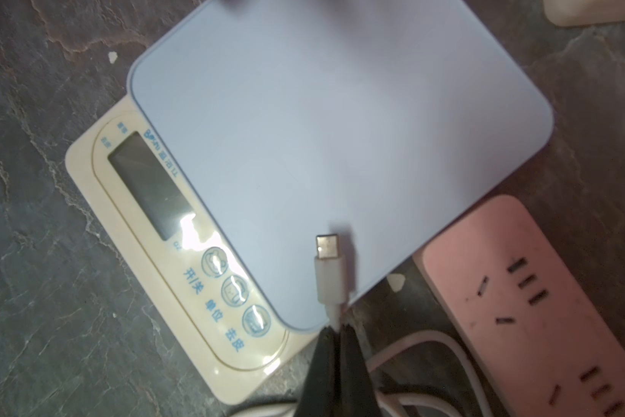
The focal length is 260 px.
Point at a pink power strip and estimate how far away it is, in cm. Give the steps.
Location: (543, 312)
Endpoints: (489, 382), (595, 308)
Size in pixels = √((595 - 489)² + (382 - 308)²) = 129 px
True size ≈ 4.6 cm
Distance from the camera = focal length × true size / size in pixels = 260 × 4.6 / 129 = 9.3 cm
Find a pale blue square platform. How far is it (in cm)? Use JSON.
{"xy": [326, 114], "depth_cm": 9.9}
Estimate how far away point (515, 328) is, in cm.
9.5
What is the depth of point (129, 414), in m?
0.129
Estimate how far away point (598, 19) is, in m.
0.124
